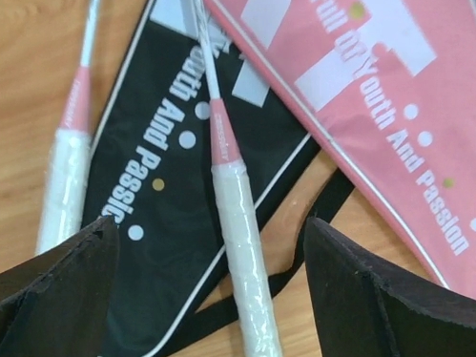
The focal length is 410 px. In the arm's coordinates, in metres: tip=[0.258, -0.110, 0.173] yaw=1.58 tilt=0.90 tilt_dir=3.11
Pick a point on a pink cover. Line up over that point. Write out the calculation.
Pink cover: at (351, 18)
Spot straight below the gripper: (201, 201)
Gap right in the image ≈ 0.107 m
Gap up in the image ≈ 0.134 m
Image right, in the arm's axes = (cos(yaw), sin(yaw)) = (cos(1.58), sin(1.58)) = (-0.009, 1.000)
Image up, in the arm's axes = (-sin(yaw), cos(yaw)) = (-1.000, -0.009)
Move = gap right * image right + gap up * image up = 0.107 * (-0.009, 1.000) + 0.134 * (-1.000, -0.009) = (-0.135, 0.106) m
Goal = tip + move = (0.258, -0.110) + (-0.135, 0.106) = (0.123, -0.004) m
Length of the move = sqrt((-0.135)^2 + 0.106^2) = 0.172 m
Lined up before moving (within 0.02 m)? 0.172 >= 0.02, so no
